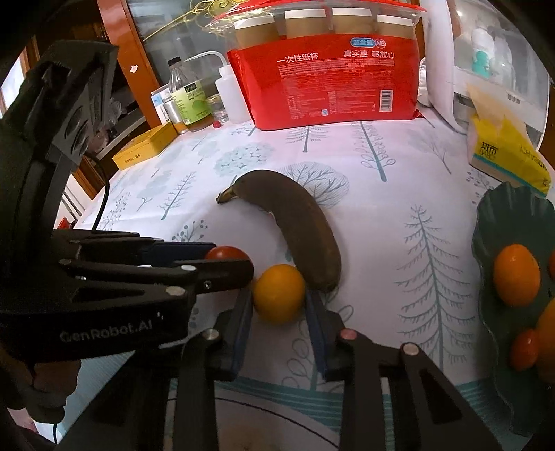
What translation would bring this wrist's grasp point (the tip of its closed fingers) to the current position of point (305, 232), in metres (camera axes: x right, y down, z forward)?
(0.016, -0.040, 0.005)

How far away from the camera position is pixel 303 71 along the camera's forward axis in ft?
0.701

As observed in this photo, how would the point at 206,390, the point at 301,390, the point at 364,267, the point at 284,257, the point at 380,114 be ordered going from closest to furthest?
the point at 206,390
the point at 301,390
the point at 364,267
the point at 284,257
the point at 380,114

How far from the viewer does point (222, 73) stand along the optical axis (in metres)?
0.305

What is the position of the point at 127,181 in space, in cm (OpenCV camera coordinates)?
(-32.8, -12.5, 36.4)

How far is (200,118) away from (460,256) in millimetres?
511

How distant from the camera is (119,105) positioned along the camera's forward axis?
3.244ft

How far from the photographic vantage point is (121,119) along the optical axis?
101.0cm

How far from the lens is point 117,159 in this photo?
41.9 cm

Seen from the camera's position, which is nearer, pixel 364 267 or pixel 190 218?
pixel 364 267

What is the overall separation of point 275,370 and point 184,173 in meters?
0.291

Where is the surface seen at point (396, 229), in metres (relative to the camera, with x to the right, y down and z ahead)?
(0.093, -0.007, 0.149)

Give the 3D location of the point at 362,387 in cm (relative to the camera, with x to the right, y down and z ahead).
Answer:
(2.5, 4.5, 4.9)

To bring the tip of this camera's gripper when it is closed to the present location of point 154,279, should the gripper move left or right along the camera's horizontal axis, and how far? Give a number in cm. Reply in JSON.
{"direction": "left", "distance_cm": 5.2}

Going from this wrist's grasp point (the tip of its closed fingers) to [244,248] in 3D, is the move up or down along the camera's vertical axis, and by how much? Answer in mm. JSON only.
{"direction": "up", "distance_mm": 28}

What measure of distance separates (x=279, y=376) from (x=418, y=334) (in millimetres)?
87

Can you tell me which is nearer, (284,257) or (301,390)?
(301,390)

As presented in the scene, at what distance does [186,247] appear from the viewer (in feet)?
0.448

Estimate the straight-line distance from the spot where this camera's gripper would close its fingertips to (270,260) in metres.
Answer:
0.036

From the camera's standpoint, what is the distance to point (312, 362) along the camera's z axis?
108 millimetres

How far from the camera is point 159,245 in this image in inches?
4.83

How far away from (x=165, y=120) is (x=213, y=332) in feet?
1.943

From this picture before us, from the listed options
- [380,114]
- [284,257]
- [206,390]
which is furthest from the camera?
[380,114]

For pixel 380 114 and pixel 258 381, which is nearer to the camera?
pixel 258 381

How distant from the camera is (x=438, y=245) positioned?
0.130 m

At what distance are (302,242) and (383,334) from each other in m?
0.077

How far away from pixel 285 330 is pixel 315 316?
0.040 m
